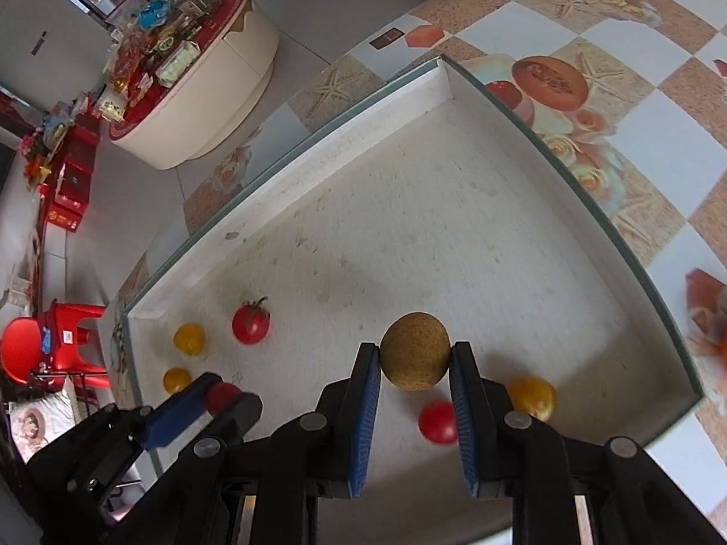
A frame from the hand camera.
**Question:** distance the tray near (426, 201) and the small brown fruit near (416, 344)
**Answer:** roughly 3.7 in

